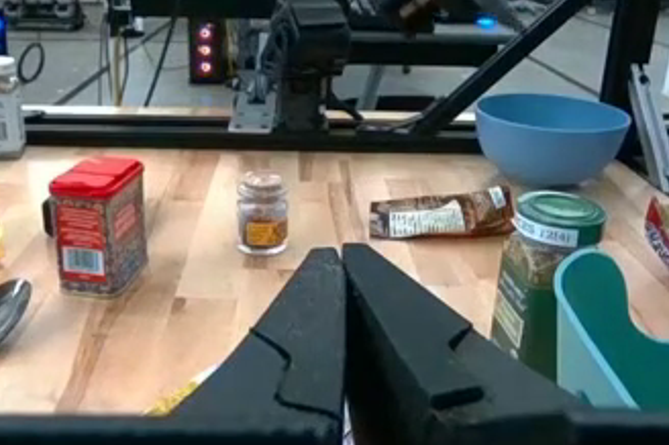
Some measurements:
Give the depth of the small amber jar at [262, 192] relative to the camera. Measure in inches. Roughly is fine. Answer: 20
Is the small amber jar at [262, 192]'s width under 0.76 inches? Answer: No.
what is distance of the brown sachet at [443, 215] to the camera
Measure in inches. Roughly is fine. Answer: 22
From the camera, how far is the blue bowl at [547, 133] in inches? Roughly is fine. Answer: 24
